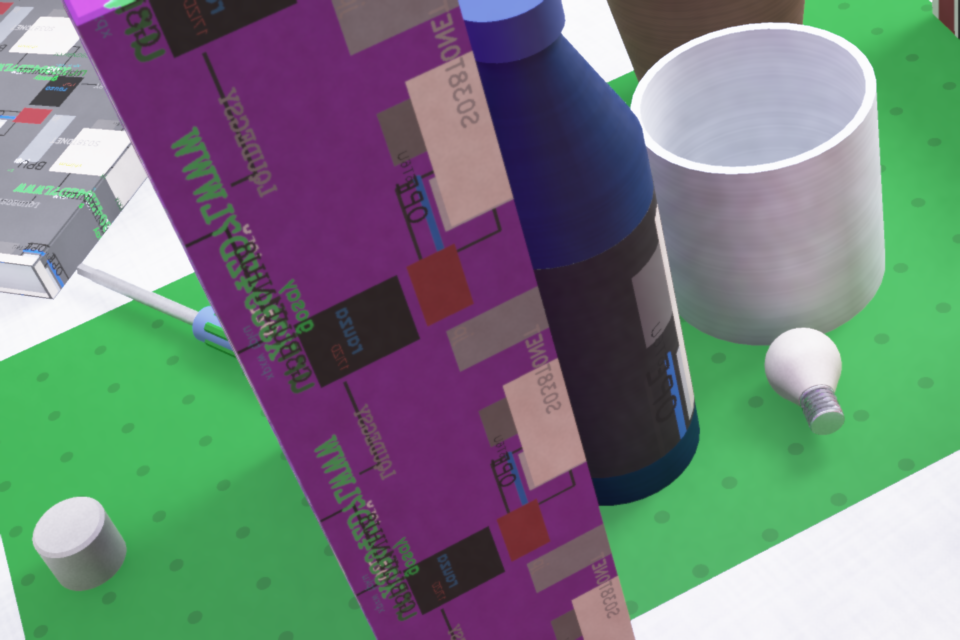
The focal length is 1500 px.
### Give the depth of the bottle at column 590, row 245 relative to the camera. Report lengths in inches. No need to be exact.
16

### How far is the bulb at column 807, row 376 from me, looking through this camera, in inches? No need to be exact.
19

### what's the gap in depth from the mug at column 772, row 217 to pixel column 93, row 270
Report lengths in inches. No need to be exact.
6

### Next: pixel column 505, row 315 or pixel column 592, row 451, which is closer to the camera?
pixel column 505, row 315

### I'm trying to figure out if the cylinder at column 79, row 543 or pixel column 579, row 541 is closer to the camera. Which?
pixel column 579, row 541

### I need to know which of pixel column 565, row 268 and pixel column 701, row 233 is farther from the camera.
pixel column 701, row 233

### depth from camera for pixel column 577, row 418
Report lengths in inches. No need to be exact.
18

